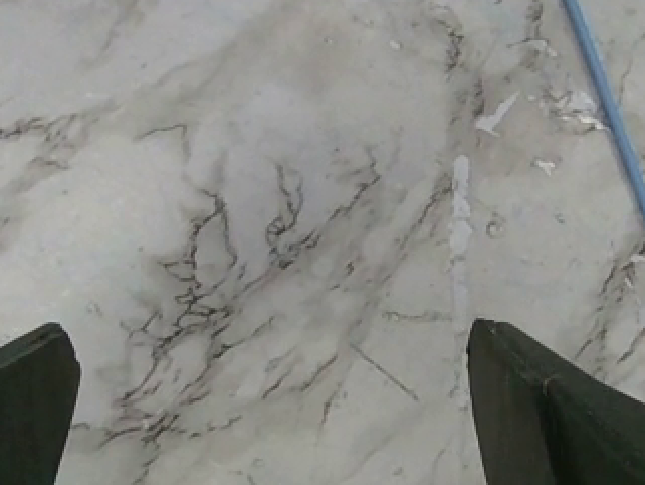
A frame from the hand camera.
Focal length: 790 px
**Question:** How far is the spot at (433, 264) from where the picture was taken?
**Answer:** 28.4 centimetres

**Question:** Based on this photo, what's the distance between the spot at (324, 43) and the spot at (445, 151)?
**Answer:** 5.7 centimetres

**Question:** Along the viewing direction, how far away is the spot at (445, 151)?
**Answer:** 28.3 centimetres

**Question:** Find the depth of the spot at (354, 359).
**Answer:** 28.1 centimetres

**Question:** Distance of the spot at (324, 43) from the lens?
**Answer:** 27.4 centimetres

**Question:** The spot at (433, 264) to the spot at (483, 266), how far?
**Answer:** 1.9 centimetres

**Question:** Tell me how far into the scene the spot at (511, 73) sits, measured from the camera.
**Answer:** 28.5 centimetres

**Question:** The spot at (483, 266) — depth?
**Answer:** 28.7 centimetres

